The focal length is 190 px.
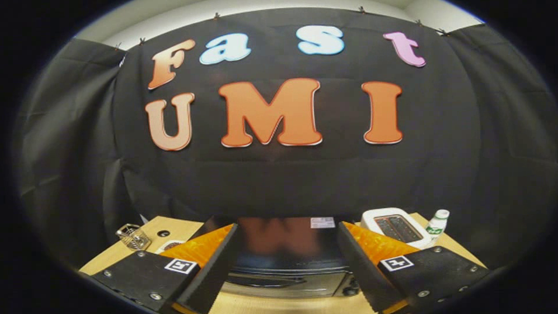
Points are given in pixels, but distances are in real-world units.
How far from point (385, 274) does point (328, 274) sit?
232 mm

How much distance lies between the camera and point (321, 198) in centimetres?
71.8

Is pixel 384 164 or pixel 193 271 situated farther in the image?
pixel 384 164

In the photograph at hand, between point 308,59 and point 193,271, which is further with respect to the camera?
point 308,59

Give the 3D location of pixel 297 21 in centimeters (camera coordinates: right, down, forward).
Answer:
(6.4, -64.3, 59.6)

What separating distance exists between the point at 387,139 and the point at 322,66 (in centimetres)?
40.0

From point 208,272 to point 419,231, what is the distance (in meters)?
0.468

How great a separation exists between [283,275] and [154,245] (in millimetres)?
623

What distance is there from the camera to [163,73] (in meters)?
0.703

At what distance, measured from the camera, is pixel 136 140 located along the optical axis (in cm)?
79.1

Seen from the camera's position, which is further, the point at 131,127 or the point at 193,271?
the point at 131,127

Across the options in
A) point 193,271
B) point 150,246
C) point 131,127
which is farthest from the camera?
point 131,127

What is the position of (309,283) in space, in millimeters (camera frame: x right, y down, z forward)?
(49, 247, 254)

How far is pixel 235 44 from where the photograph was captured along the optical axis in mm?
645

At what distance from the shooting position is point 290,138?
686mm

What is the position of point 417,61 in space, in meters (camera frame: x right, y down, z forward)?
(0.594, -0.489, 0.561)

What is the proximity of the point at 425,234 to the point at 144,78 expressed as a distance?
129.4 centimetres

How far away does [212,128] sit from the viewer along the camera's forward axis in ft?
2.369

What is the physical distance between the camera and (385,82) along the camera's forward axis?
23.70 inches

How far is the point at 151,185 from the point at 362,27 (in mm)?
1319

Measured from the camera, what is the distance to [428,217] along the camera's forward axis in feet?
2.217

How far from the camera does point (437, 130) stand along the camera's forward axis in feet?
1.982

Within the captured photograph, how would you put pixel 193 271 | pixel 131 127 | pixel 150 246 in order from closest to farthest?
pixel 193 271 < pixel 150 246 < pixel 131 127
